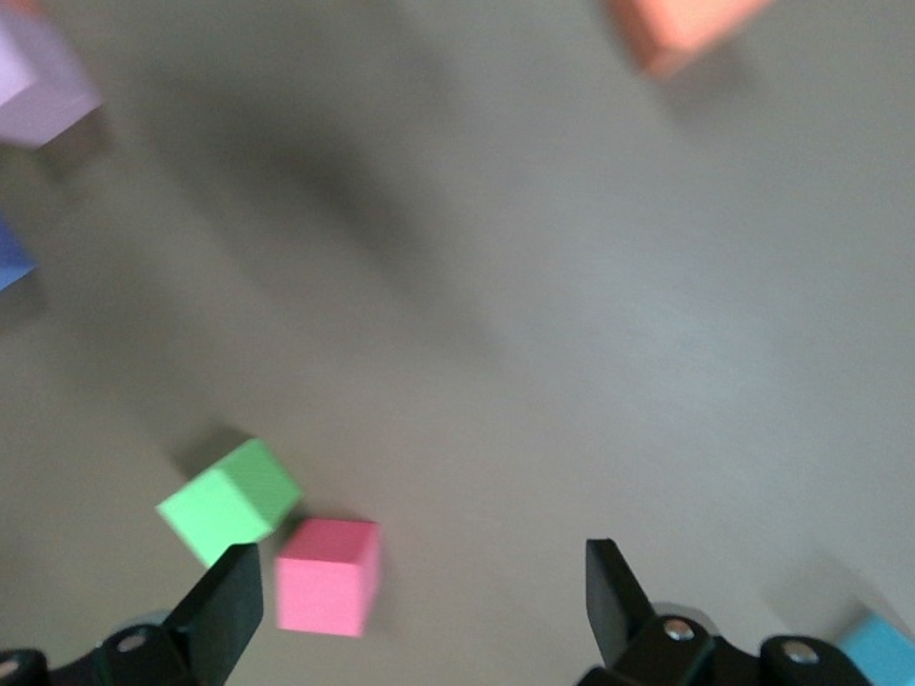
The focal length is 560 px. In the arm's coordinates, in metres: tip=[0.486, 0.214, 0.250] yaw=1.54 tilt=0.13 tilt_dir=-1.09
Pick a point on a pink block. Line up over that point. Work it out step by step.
Pink block: at (329, 570)
Spot straight below the gripper: (481, 364)
Error right in the image ≈ -0.105 m
Error up in the image ≈ -0.140 m
Image right, in the arm's axes = (cos(yaw), sin(yaw)) = (cos(1.54), sin(1.54)) = (0.031, 1.000)
Image up, in the arm's axes = (-sin(yaw), cos(yaw)) = (-1.000, 0.031)
Move = error right · image right + error up · image up = -0.105 · (0.031, 1.000) + (-0.140) · (-1.000, 0.031) = (0.137, -0.109) m
Target = tip + move = (0.486, 0.214) + (0.137, -0.109) = (0.623, 0.105) m
Distance to move = √(0.137² + (-0.109)²) = 0.175 m
Lined up already (within 0.02 m)? 0.175 ≥ 0.02, so no
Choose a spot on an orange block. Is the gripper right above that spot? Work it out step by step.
Orange block: at (668, 32)
Spot straight below the gripper: (481, 364)
Error right in the image ≈ 0.112 m
Error up in the image ≈ 0.209 m
Image right, in the arm's axes = (cos(yaw), sin(yaw)) = (cos(1.54), sin(1.54)) = (0.031, 1.000)
Image up, in the arm's axes = (-sin(yaw), cos(yaw)) = (-1.000, 0.031)
Move = error right · image right + error up · image up = 0.112 · (0.031, 1.000) + 0.209 · (-1.000, 0.031) = (-0.206, 0.118) m
Target = tip + move = (0.486, 0.214) + (-0.206, 0.118) = (0.280, 0.332) m
Distance to move = √((-0.206)² + 0.118²) = 0.237 m
Lined up (within 0.02 m)? 0.237 ≥ 0.02, so no
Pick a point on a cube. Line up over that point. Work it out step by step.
Cube: at (233, 503)
Spot straight below the gripper: (481, 364)
Error right in the image ≈ -0.170 m
Error up in the image ≈ -0.089 m
Image right, in the arm's axes = (cos(yaw), sin(yaw)) = (cos(1.54), sin(1.54)) = (0.031, 1.000)
Image up, in the arm's axes = (-sin(yaw), cos(yaw)) = (-1.000, 0.031)
Move = error right · image right + error up · image up = -0.170 · (0.031, 1.000) + (-0.089) · (-1.000, 0.031) = (0.084, -0.173) m
Target = tip + move = (0.486, 0.214) + (0.084, -0.173) = (0.570, 0.041) m
Distance to move = √(0.084² + (-0.173)²) = 0.192 m
Lined up already (within 0.02 m)? 0.192 ≥ 0.02, so no
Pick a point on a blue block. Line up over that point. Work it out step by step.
Blue block: at (881, 650)
Spot straight below the gripper: (481, 364)
Error right in the image ≈ 0.300 m
Error up in the image ≈ -0.213 m
Image right, in the arm's axes = (cos(yaw), sin(yaw)) = (cos(1.54), sin(1.54)) = (0.031, 1.000)
Image up, in the arm's axes = (-sin(yaw), cos(yaw)) = (-1.000, 0.031)
Move = error right · image right + error up · image up = 0.300 · (0.031, 1.000) + (-0.213) · (-1.000, 0.031) = (0.222, 0.293) m
Target = tip + move = (0.486, 0.214) + (0.222, 0.293) = (0.708, 0.507) m
Distance to move = √(0.222² + 0.293²) = 0.368 m
Lined up already (within 0.02 m)? 0.368 ≥ 0.02, so no
